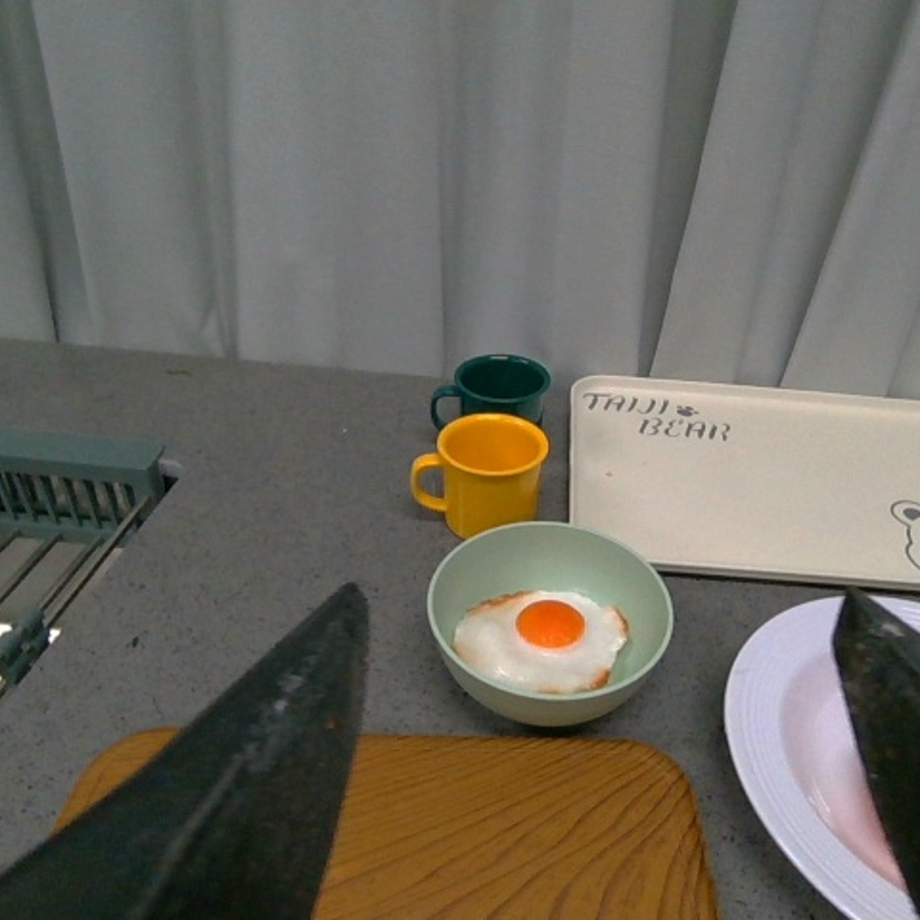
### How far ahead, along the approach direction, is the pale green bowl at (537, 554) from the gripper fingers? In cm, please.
30.8 centimetres

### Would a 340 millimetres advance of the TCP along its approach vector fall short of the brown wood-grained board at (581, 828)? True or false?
False

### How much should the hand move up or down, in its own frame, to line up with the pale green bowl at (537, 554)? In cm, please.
Down: 21.7 centimetres

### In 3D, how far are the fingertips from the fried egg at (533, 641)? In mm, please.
341 millimetres

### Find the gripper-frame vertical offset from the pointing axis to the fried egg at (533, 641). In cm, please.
Down: 23.4 centimetres

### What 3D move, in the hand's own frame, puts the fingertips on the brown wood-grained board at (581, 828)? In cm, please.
Right: 1.8 centimetres, down: 25.5 centimetres, forward: 14.5 centimetres

